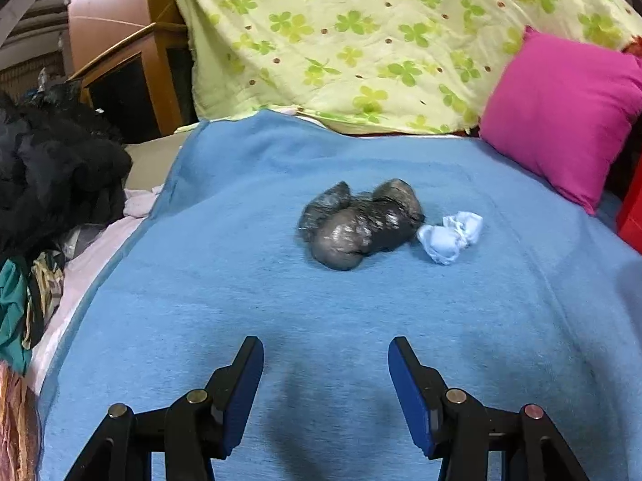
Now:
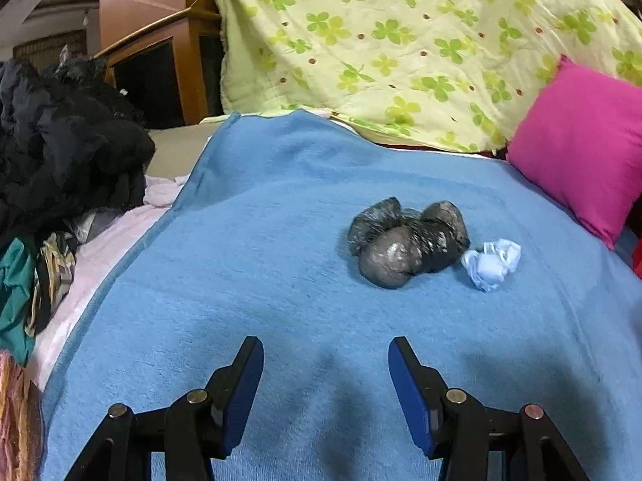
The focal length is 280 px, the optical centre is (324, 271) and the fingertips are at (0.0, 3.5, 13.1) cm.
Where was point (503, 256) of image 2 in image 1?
[461, 228]
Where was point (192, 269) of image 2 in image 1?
[164, 271]
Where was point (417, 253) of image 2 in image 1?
[365, 232]
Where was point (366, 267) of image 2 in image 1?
[317, 251]
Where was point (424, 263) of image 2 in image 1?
[374, 242]
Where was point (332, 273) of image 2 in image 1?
[288, 261]
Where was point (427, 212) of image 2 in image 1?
[377, 192]
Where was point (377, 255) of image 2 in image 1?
[323, 238]
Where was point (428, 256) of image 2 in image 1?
[378, 234]
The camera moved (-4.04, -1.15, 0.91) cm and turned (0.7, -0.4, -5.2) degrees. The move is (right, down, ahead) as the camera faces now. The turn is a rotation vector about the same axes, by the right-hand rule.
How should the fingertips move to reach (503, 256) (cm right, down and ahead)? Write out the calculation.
Same point in image 1: (461, 228)
Lens distortion: too large to triangulate
Depth ~ 22.8 cm
Right of the camera ~ 17.3 cm
Down from the camera ~ -1.4 cm
From the fingertips = (right, down, depth) - fingertips = (17.3, -1.4, 22.8) - (0.0, 3.5, 13.1) = (17.3, -4.9, 9.7) cm
Would the fingertips close on that exact spot? no
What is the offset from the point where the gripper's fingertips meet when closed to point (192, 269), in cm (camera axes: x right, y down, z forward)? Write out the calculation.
Same point in image 1: (164, 271)
Lens distortion: too large to triangulate
Depth ~ 28.3 cm
Right of the camera ~ -14.5 cm
Down from the camera ~ -0.3 cm
From the fingertips = (right, down, depth) - fingertips = (-14.5, -0.3, 28.3) - (0.0, 3.5, 13.1) = (-14.5, -3.8, 15.2) cm
Would the fingertips close on that exact spot? no
